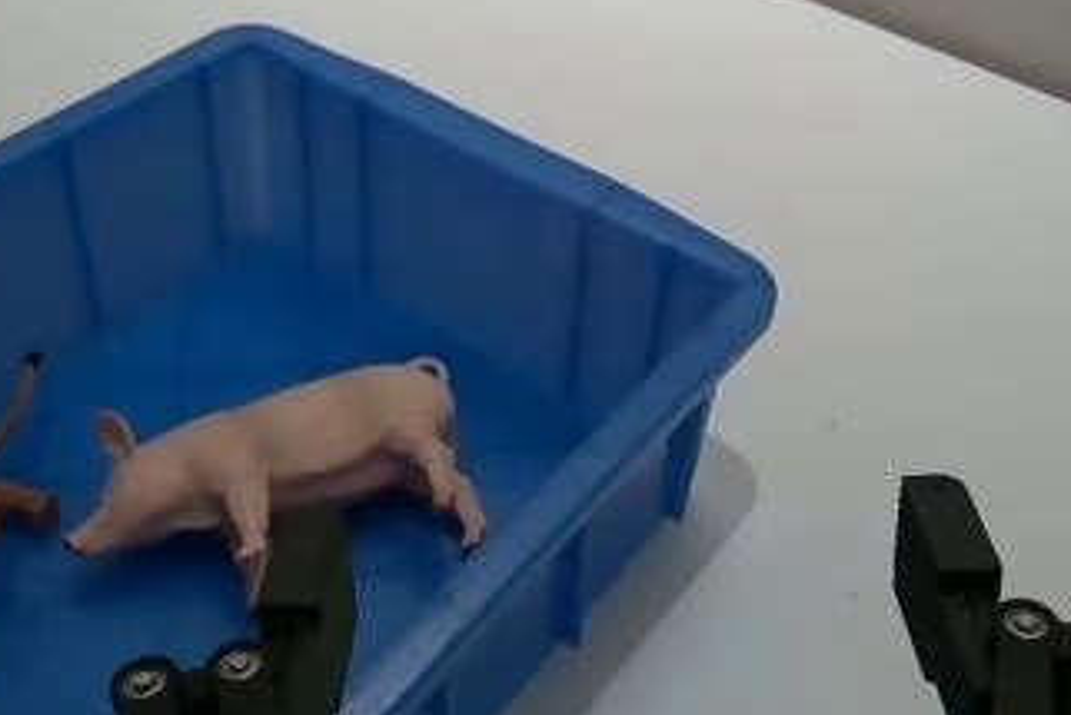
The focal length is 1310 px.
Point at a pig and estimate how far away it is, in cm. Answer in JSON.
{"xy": [360, 433], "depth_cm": 31.5}
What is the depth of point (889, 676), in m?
0.31
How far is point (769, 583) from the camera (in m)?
0.33
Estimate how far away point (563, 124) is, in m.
0.48
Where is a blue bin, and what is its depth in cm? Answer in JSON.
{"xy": [264, 217], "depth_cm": 39.9}
